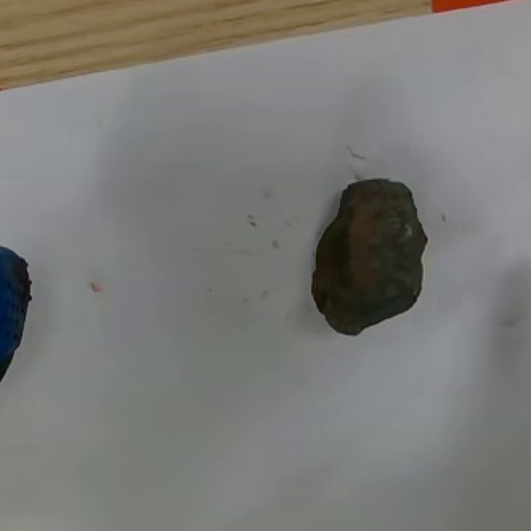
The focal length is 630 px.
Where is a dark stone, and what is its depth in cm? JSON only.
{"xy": [368, 279], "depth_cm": 11.4}
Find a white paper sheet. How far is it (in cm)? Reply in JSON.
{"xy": [193, 466], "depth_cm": 16.1}
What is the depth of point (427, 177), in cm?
12.5
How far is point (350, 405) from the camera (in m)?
0.15
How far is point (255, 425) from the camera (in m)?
0.15
